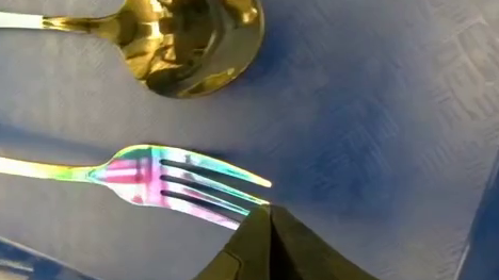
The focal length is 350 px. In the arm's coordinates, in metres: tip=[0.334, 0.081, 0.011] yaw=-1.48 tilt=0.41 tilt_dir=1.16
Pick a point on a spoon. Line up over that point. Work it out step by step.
Spoon: at (187, 29)
Going straight down, the gripper lands at: (279, 205)
Gap right in the image ~ -0.026 m
Gap up in the image ~ 0.060 m
Image right, in the arm's axes = (cos(yaw), sin(yaw)) = (cos(-1.48), sin(-1.48)) = (0.091, -0.996)
Image up, in the arm's axes = (-sin(yaw), cos(yaw)) = (0.996, 0.091)
Move = gap right * image right + gap up * image up = -0.026 * (0.091, -0.996) + 0.060 * (0.996, 0.091) = (0.057, 0.031) m
New position = tip + move = (0.334, 0.081) + (0.057, 0.031) = (0.391, 0.112) m
Length of the move = sqrt(0.057**2 + 0.031**2) = 0.065 m
Lined up before the move (within 0.02 m)? 0.065 >= 0.02, so no
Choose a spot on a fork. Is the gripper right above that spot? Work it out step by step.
Fork: at (165, 179)
Going straight down, the gripper lands at: (279, 205)
Gap right in the image ~ -0.041 m
Gap up in the image ~ 0.009 m
Image right, in the arm's axes = (cos(yaw), sin(yaw)) = (cos(-1.48), sin(-1.48)) = (0.091, -0.996)
Image up, in the arm's axes = (-sin(yaw), cos(yaw)) = (0.996, 0.091)
Move = gap right * image right + gap up * image up = -0.041 * (0.091, -0.996) + 0.009 * (0.996, 0.091) = (0.005, 0.042) m
New position = tip + move = (0.334, 0.081) + (0.005, 0.042) = (0.339, 0.123) m
Length of the move = sqrt(0.005**2 + 0.042**2) = 0.042 m
Lined up (within 0.02 m)? 0.042 >= 0.02, so no
